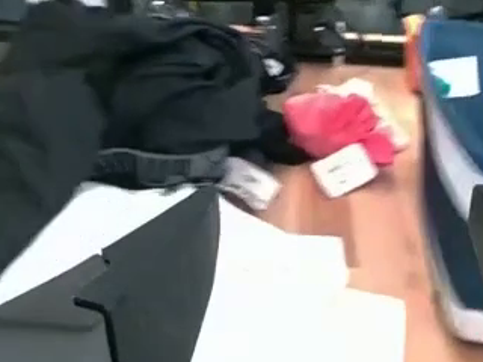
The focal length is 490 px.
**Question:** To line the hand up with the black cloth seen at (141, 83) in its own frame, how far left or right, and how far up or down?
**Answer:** left 11.9 cm, down 3.4 cm

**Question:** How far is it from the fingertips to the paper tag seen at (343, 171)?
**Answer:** 32.5 cm

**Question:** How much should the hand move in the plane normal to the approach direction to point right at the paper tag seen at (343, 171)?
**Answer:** right 2.3 cm, down 13.7 cm

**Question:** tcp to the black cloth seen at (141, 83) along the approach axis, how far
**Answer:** 21.4 cm

